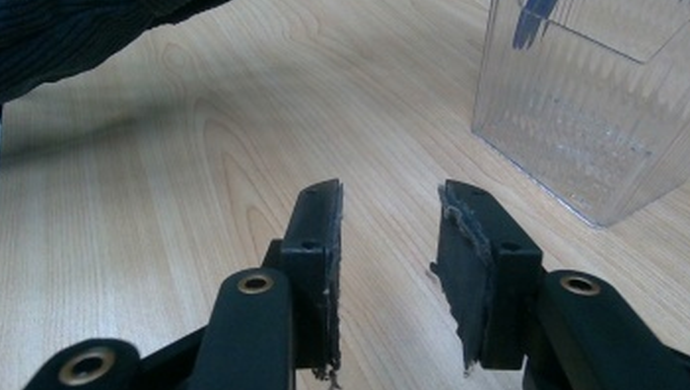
**Question:** Quick one: depth of the spot at 446,343, in centimetres?
**Answer:** 17.3 cm.

**Question:** hey which is further back, the spot at 667,290 or the spot at 665,79
**Answer:** The spot at 667,290.

**Question:** The spot at 552,209 — depth, in centimetres?
**Answer:** 22.4 cm.

**Question:** If I'm looking through this camera, how far away is the spot at 499,152, in centimetres?
**Answer:** 25.4 cm.

**Question:** Tell me: the spot at 594,223 or the spot at 308,199, which is nearer the camera?
**Answer:** The spot at 308,199.

**Question:** Calculate the distance from the spot at 665,79 to the spot at 308,199. Use centimetres.
**Answer:** 14.8 cm.

